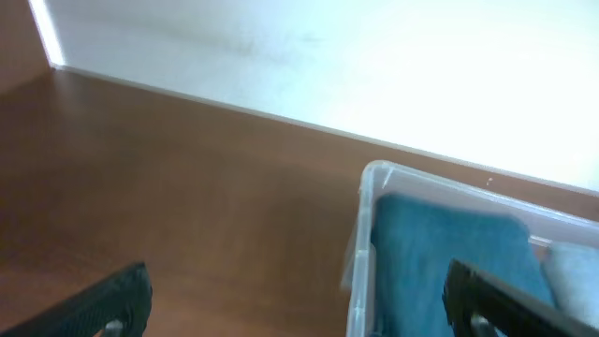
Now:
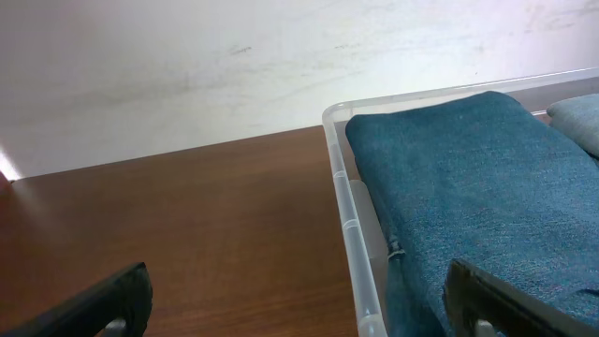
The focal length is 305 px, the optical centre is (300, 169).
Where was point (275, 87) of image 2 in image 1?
[328, 85]
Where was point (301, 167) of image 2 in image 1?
[322, 175]
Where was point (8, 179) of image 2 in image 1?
[52, 60]
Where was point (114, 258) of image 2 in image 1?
[138, 198]
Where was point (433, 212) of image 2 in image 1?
[419, 323]
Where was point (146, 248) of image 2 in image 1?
[167, 200]
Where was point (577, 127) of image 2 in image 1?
[561, 281]
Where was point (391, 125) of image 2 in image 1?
[418, 217]
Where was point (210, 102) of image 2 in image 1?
[263, 72]
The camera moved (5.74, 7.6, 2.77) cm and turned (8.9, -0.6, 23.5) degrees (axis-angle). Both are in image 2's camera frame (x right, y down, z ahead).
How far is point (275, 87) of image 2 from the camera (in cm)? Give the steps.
Match in image 1: (328, 85)
Lens distortion: small
Corrected for the turn = (328, 85) rotated by (-8.9, 0.6, -23.5) degrees = (305, 128)
Shift in y = 128 - 87 = 41 px
Pixels from centre = 128 - 169 = -41 px
Depth = (focal length × move down - pixels from centre × move ahead) / shift = (305 × 7.6 - (-41) × 2.77) / 41 = (2318 - (-113.57)) / 41 = 2431.57 / 41 = 59.3 cm
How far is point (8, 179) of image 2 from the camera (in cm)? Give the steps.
Match in image 1: (52, 60)
Lens distortion: small
Corrected for the turn = (52, 60) rotated by (-8.9, 0.6, -23.5) degrees = (48, 213)
Shift in x = 48 - 8 = 40 px
Pixels from centre = 48 - 300 = -252 px
Depth = (focal length × move right - pixels from centre × move ahead) / shift = (305 × 5.74 - (-252) × 2.77) / 40 = (1750.7 - (-698.04)) / 40 = 2448.74 / 40 = 61.2 cm
